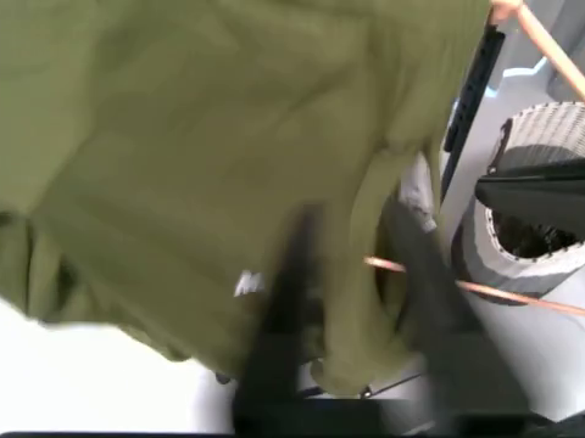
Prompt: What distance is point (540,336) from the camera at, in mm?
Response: around 1091 mm

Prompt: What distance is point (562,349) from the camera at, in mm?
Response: around 1066 mm

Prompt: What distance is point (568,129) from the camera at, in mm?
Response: around 1018 mm

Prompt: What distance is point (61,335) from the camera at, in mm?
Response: around 1222 mm

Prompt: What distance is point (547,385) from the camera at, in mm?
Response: around 1020 mm

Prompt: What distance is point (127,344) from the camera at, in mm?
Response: around 1189 mm

